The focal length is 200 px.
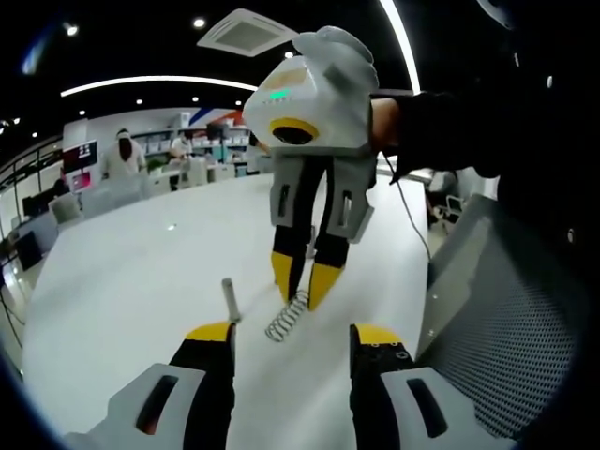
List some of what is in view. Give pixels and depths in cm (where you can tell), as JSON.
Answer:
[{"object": "bare metal pin", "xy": [230, 298], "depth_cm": 19.0}, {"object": "mesh chair", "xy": [506, 310]}, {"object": "spring", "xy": [286, 318]}]

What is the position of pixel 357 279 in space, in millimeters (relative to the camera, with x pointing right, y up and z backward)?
(91, -74, -288)

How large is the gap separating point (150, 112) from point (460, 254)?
205.39 inches

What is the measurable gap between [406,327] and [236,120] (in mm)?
5348

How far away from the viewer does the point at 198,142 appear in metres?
3.550

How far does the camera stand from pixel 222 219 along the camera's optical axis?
20.98 inches

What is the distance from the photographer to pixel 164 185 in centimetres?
224.5

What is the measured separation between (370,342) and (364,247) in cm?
32.7

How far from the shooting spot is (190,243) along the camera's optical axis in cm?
39.0

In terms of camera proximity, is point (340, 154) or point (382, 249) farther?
point (382, 249)

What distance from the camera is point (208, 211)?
610 millimetres

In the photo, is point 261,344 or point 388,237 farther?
point 388,237

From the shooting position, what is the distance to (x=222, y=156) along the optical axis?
12.079ft

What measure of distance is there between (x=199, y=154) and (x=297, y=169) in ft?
14.112

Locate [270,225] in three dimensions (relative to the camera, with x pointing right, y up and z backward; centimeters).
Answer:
(-6.9, 1.5, -49.7)

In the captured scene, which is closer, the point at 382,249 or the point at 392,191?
the point at 382,249

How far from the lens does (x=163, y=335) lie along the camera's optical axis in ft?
0.548

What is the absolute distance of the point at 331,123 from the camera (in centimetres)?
9.2
